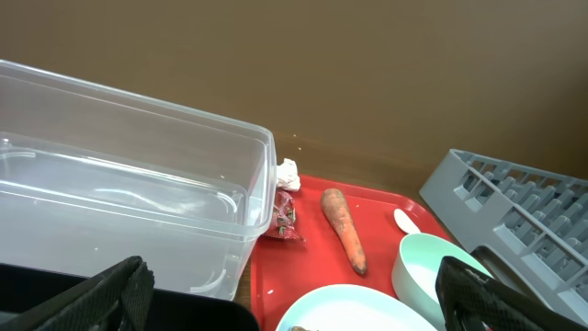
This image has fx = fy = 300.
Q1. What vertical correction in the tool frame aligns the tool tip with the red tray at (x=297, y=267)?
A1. 17.0 cm down.

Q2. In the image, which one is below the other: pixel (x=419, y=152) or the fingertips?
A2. The fingertips.

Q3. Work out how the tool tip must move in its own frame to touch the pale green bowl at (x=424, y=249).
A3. 16.3 cm right, 18.5 cm down, 21.6 cm forward.

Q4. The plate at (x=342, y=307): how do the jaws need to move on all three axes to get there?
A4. 4.7 cm right, 17.7 cm down, 12.6 cm forward.

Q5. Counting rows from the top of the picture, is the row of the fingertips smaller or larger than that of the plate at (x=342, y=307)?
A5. Smaller.

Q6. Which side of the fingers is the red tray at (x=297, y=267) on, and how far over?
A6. 0.4 cm right.

